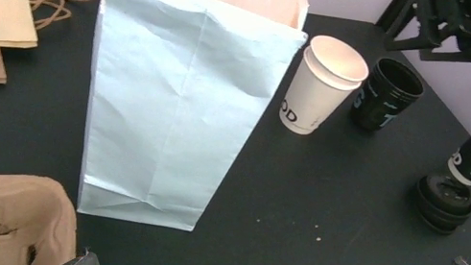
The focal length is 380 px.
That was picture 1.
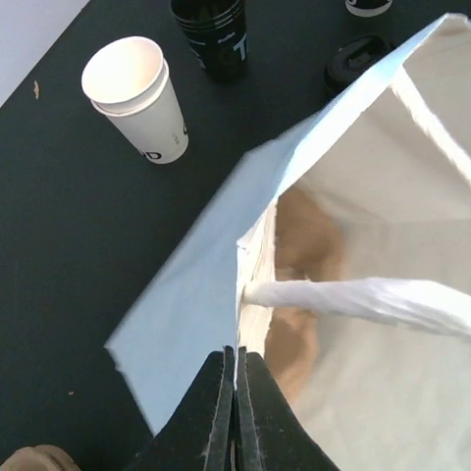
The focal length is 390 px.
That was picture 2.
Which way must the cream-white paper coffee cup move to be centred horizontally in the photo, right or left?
right
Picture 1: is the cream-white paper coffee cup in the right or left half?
right
